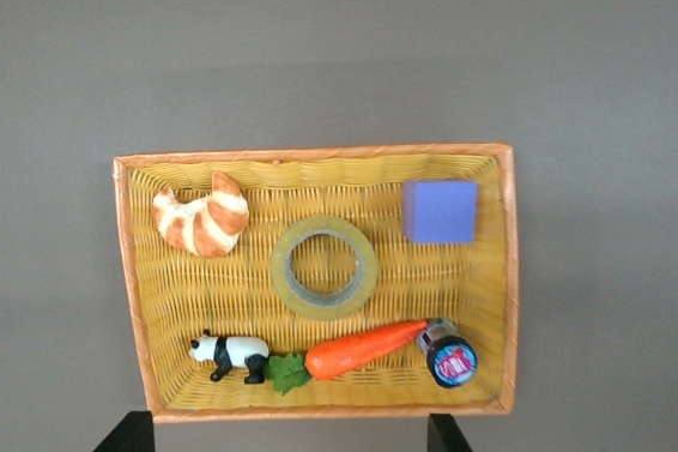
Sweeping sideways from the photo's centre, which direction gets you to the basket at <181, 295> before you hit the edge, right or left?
left

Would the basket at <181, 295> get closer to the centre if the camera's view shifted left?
yes

